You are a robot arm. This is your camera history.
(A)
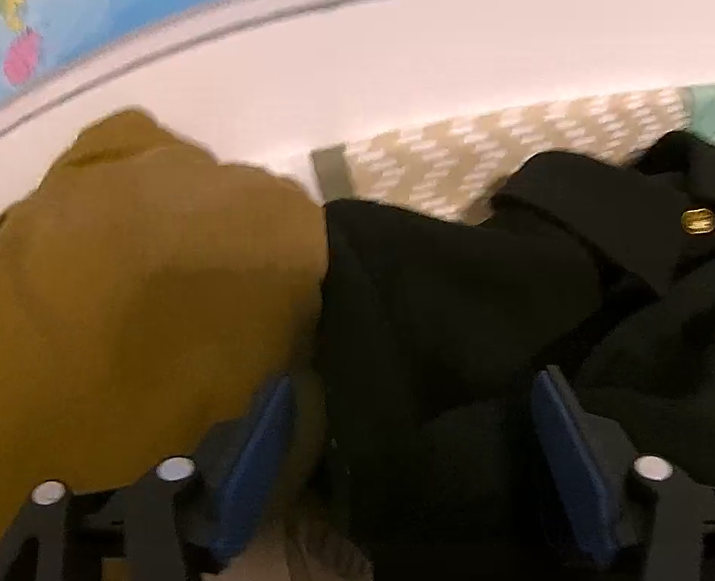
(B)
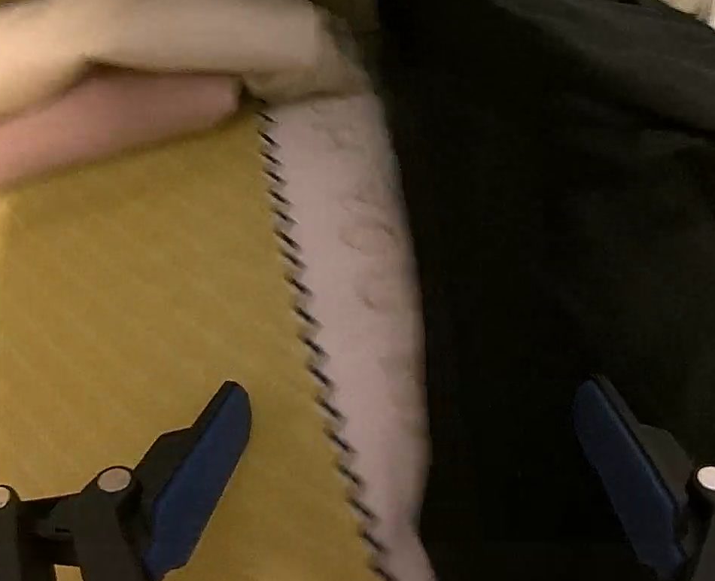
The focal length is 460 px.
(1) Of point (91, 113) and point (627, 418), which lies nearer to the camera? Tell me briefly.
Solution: Should be point (627, 418).
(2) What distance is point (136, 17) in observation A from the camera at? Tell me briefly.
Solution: Point (136, 17) in observation A sits about 19.5 cm away.
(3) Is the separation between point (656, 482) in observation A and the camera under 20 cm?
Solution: yes
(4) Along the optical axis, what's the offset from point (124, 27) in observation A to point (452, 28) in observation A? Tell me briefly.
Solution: Around 3.3 cm deeper.
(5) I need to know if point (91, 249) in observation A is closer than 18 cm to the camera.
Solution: yes
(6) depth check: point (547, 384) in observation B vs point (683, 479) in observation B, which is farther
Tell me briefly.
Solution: That would be point (547, 384) in observation B.
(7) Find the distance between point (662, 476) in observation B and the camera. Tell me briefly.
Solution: Point (662, 476) in observation B sits about 6.8 cm away.
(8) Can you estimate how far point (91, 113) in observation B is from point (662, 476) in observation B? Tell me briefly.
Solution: ~17.1 cm
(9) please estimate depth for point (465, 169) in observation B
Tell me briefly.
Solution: Looks like 14.7 cm.
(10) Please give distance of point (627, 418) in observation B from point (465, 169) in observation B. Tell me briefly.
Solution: 9.5 cm
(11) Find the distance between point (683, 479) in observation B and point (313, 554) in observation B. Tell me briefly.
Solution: I get 8.4 cm.
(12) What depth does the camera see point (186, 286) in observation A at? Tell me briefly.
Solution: Point (186, 286) in observation A sits about 13.1 cm away.
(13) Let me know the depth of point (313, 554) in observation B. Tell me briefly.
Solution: I'd say 10.0 cm.
